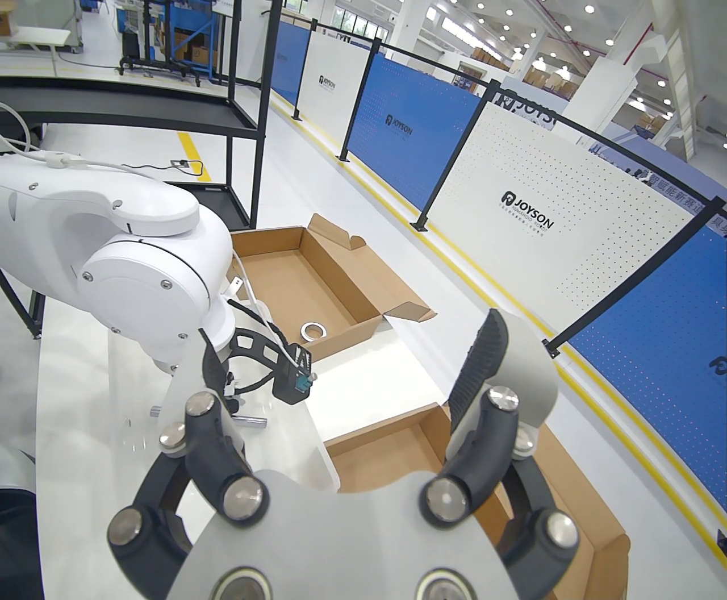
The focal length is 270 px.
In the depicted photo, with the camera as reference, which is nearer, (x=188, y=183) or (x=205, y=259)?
(x=205, y=259)

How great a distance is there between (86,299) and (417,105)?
2.463 m

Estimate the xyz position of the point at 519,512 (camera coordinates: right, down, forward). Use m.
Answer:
(0.045, 0.057, 0.074)

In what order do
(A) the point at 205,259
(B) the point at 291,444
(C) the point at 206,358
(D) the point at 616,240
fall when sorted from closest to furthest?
(C) the point at 206,358 → (A) the point at 205,259 → (B) the point at 291,444 → (D) the point at 616,240

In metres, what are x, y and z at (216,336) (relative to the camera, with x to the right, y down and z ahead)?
(-0.128, 0.032, 0.252)

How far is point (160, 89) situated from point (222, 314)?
952mm

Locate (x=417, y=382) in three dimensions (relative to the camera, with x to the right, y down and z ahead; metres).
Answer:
(0.115, 0.155, 0.532)

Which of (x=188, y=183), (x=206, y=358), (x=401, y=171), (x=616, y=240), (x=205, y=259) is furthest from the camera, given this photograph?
(x=401, y=171)

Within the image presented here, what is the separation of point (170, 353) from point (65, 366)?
0.281m

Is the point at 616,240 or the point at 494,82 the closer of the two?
the point at 616,240

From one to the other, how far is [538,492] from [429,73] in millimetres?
2816

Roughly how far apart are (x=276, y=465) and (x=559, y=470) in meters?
0.478

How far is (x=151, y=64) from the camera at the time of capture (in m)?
2.563

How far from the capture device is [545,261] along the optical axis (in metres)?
1.611

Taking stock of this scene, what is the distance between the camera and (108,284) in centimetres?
16.8

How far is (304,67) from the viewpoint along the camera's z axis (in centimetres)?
306.5

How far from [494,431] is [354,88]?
3.209 metres

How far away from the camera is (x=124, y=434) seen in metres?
0.331

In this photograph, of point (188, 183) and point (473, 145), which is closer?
point (188, 183)

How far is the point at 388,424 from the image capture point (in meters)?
0.377

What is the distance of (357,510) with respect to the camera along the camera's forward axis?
5.6cm

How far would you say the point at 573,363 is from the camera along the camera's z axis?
1589 mm

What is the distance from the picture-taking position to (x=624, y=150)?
123.5cm
